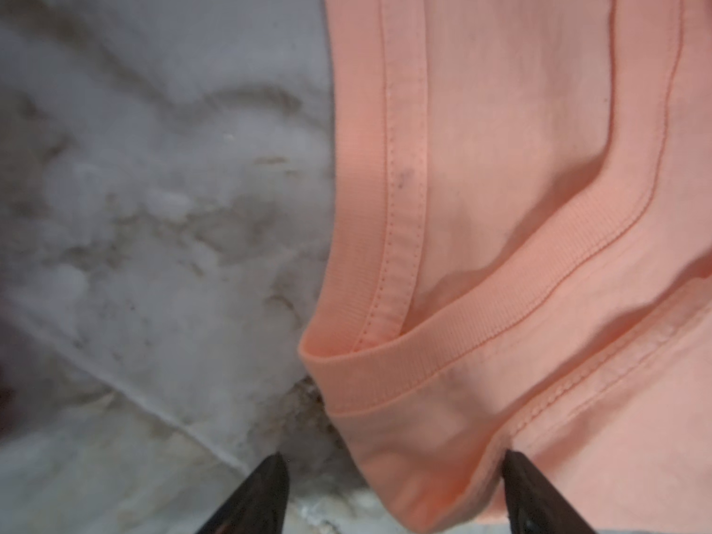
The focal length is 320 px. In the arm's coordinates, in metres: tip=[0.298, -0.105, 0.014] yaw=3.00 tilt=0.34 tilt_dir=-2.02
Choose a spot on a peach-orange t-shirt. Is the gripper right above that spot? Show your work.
Peach-orange t-shirt: at (635, 388)
Spot straight below the gripper: (393, 470)
Gap right in the image ≈ 0.077 m
Gap up in the image ≈ 0.020 m
Image right, in the arm's axes = (cos(yaw), sin(yaw)) = (cos(3.00), sin(3.00)) = (-0.990, 0.141)
Image up, in the arm's axes = (-sin(yaw), cos(yaw)) = (-0.141, -0.990)
Move = gap right × image right + gap up × image up = 0.077 × (-0.990, 0.141) + 0.020 × (-0.141, -0.990) = (-0.079, -0.009) m
Target = tip + move = (0.298, -0.105) + (-0.079, -0.009) = (0.219, -0.114) m
Length of the move = √((-0.079)² + (-0.009)²) = 0.080 m
Lined up (within 0.02 m)? 0.080 ≥ 0.02, so no
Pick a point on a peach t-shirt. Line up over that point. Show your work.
Peach t-shirt: at (683, 438)
Spot straight below the gripper: (393, 470)
Gap right in the image ≈ 0.099 m
Gap up in the image ≈ 0.002 m
Image right, in the arm's axes = (cos(yaw), sin(yaw)) = (cos(3.00), sin(3.00)) = (-0.990, 0.141)
Image up, in the arm's axes = (-sin(yaw), cos(yaw)) = (-0.141, -0.990)
Move = gap right × image right + gap up × image up = 0.099 × (-0.990, 0.141) + 0.002 × (-0.141, -0.990) = (-0.098, 0.012) m
Target = tip + move = (0.298, -0.105) + (-0.098, 0.012) = (0.200, -0.093) m
Length of the move = √((-0.098)² + 0.012²) = 0.099 m
Already lined up (within 0.02 m)? 0.099 ≥ 0.02, so no
